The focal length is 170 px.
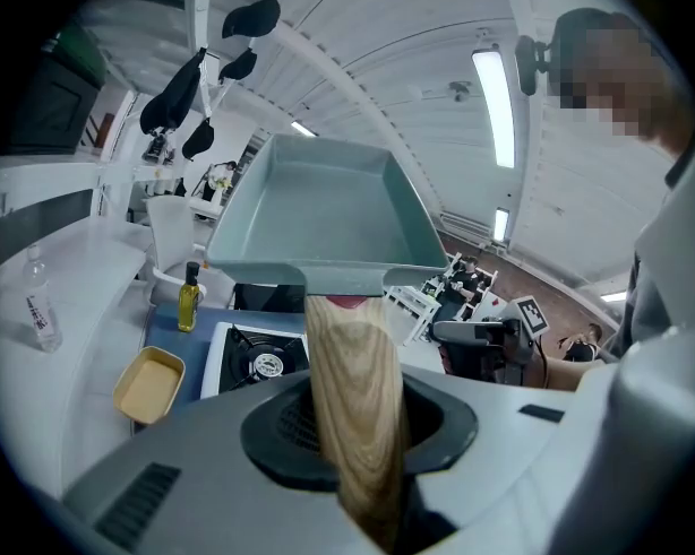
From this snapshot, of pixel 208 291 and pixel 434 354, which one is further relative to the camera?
pixel 434 354

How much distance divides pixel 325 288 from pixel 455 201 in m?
4.204

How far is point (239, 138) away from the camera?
310.7 cm

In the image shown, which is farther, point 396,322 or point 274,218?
point 396,322

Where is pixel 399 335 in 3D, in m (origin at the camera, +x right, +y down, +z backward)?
(0.909, 1.028, -2.868)

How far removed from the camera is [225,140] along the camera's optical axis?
286.8 centimetres

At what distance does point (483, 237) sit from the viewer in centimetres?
338.0

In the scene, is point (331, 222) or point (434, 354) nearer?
point (331, 222)

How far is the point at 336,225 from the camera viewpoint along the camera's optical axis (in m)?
0.154

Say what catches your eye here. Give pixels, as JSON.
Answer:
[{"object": "shallow yellow dish", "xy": [148, 386]}]

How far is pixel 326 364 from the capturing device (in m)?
0.073

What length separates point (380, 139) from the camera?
96.56 inches

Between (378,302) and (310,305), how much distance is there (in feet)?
0.126

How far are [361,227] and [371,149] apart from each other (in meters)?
0.120

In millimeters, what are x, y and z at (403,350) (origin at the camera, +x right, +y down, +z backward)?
(863, 1144, -2450)

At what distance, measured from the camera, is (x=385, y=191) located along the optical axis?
0.191 meters

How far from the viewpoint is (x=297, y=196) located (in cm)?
16.3

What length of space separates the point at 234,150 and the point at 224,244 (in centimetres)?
519.4
